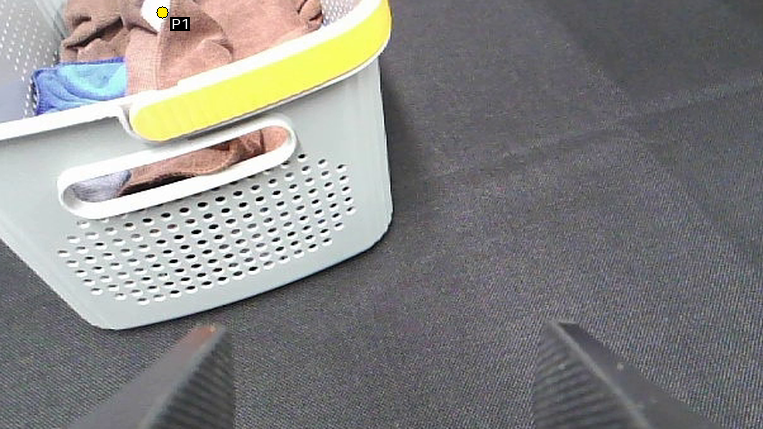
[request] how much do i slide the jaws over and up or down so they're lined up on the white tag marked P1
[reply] 16.2 centimetres to the left and 3.9 centimetres up
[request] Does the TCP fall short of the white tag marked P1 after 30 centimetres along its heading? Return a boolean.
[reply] true
